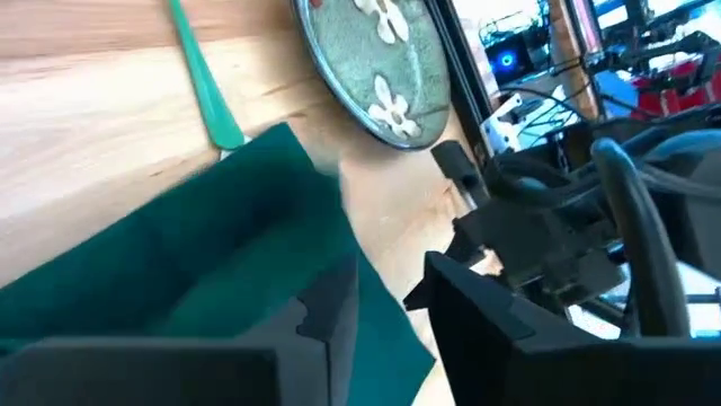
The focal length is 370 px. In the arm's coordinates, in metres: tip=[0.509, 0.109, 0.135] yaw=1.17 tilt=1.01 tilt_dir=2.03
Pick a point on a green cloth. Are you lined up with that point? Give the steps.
Green cloth: pixel (201, 263)
Where the gripper would land if it went straight down: (204, 302)
Offset right in the image ~ -0.005 m
Offset up in the image ~ 0.021 m
Image right, in the arm's axes = (cos(yaw), sin(yaw)) = (cos(1.17), sin(1.17)) = (0.390, 0.921)
Image up, in the arm's axes = (-sin(yaw), cos(yaw)) = (-0.921, 0.390)
Move = offset right * image right + offset up * image up = -0.005 * (0.390, 0.921) + 0.021 * (-0.921, 0.390) = (-0.021, 0.004) m
Target = tip + move = (0.509, 0.109) + (-0.021, 0.004) = (0.488, 0.113) m
Distance to move = sqrt((-0.021)**2 + 0.004**2) = 0.021 m
Lined up (within 0.02 m)? 0.021 >= 0.02, so no
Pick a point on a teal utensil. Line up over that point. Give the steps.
Teal utensil: pixel (223, 130)
Where the gripper would land if it went straight down: (204, 302)
Offset right in the image ~ -0.005 m, after correcting for the viewing angle (in raw pixels, the point is right of the landing spot)
Offset up in the image ~ 0.102 m
Image right, in the arm's axes = (cos(yaw), sin(yaw)) = (cos(1.17), sin(1.17)) = (0.390, 0.921)
Image up, in the arm's axes = (-sin(yaw), cos(yaw)) = (-0.921, 0.390)
Move = offset right * image right + offset up * image up = -0.005 * (0.390, 0.921) + 0.102 * (-0.921, 0.390) = (-0.096, 0.035) m
Target = tip + move = (0.509, 0.109) + (-0.096, 0.035) = (0.413, 0.144) m
Distance to move = sqrt((-0.096)**2 + 0.035**2) = 0.102 m
Lined up to begin with (within 0.02 m)? 0.102 >= 0.02, so no
